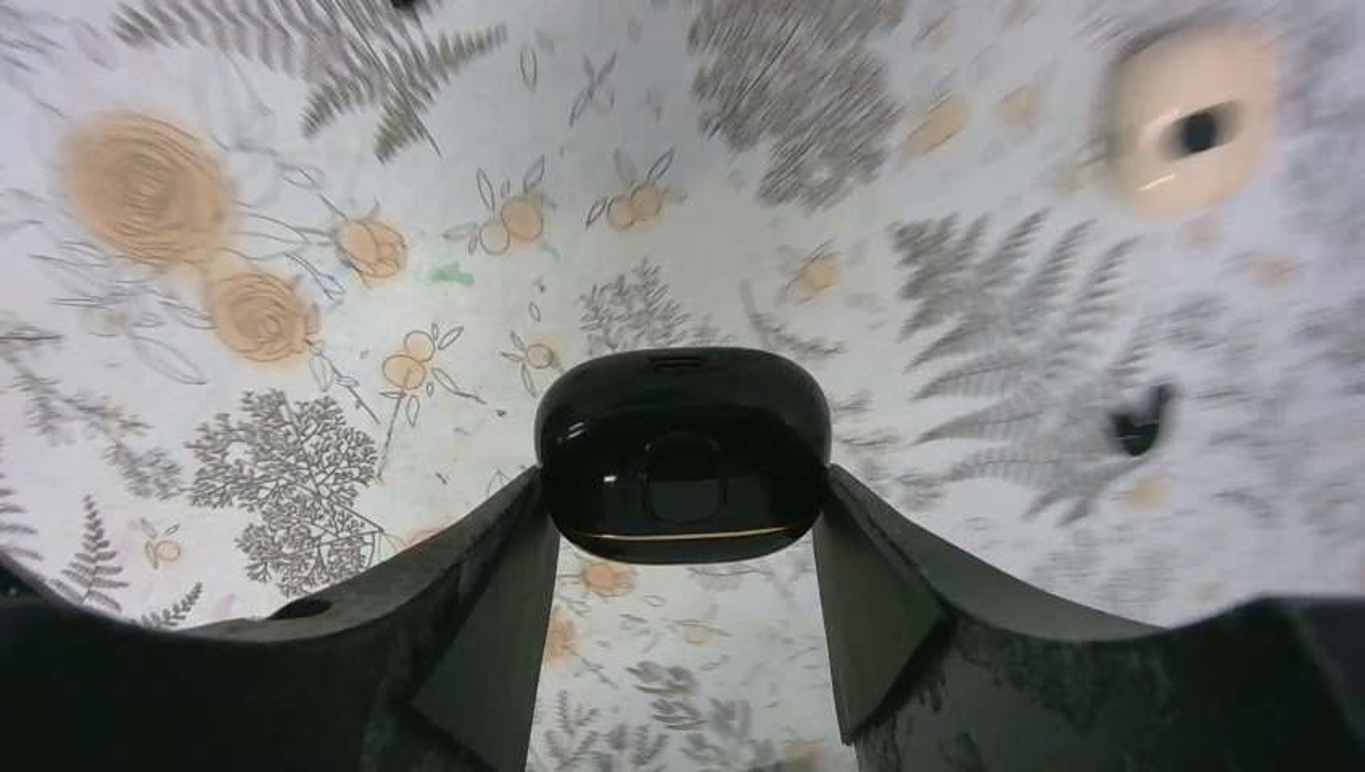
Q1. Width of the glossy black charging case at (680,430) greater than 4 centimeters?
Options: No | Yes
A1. Yes

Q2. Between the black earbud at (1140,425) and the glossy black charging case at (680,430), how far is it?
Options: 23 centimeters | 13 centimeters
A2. 23 centimeters

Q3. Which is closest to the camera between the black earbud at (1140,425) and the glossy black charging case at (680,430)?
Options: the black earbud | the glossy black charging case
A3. the glossy black charging case

